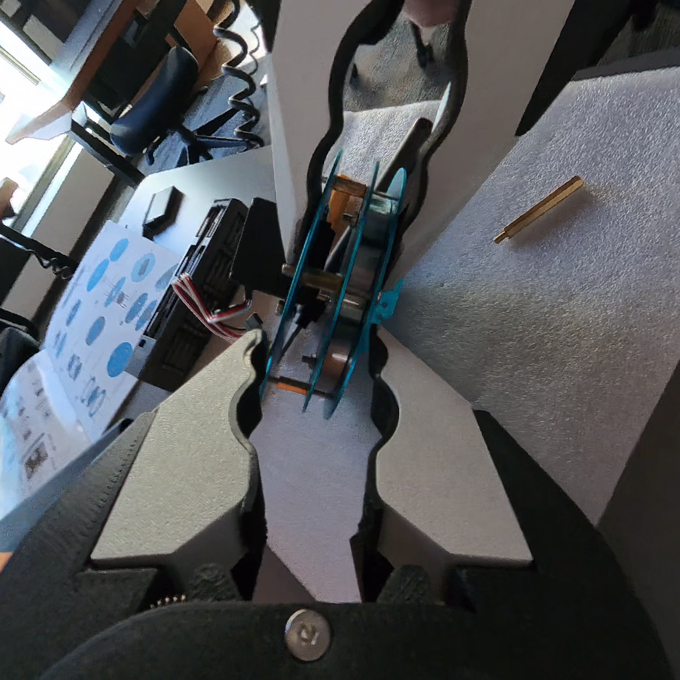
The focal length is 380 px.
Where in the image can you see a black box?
(204,285)

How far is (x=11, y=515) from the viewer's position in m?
0.297

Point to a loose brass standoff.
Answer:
(538, 209)

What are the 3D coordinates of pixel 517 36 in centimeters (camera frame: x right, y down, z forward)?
(4.6, -7.8, 10.9)

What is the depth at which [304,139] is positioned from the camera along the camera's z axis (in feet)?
0.404

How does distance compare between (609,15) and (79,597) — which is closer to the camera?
(79,597)

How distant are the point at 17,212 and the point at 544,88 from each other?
3.671 meters

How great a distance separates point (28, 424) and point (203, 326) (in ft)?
0.966

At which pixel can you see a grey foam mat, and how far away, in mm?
(581,305), 181 mm

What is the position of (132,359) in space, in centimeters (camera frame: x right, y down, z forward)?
(-17.2, 1.7, 30.7)

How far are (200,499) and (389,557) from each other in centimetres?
3.9

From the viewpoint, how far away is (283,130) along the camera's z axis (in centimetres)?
12.3

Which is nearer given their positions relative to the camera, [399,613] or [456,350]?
[399,613]

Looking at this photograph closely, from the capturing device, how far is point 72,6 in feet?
5.719

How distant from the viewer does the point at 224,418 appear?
3.51 inches

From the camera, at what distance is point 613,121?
213 mm

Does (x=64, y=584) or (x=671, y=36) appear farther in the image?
(x=671, y=36)

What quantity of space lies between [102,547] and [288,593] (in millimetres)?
165

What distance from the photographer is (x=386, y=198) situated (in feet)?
0.526

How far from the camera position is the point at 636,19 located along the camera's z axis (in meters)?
0.983
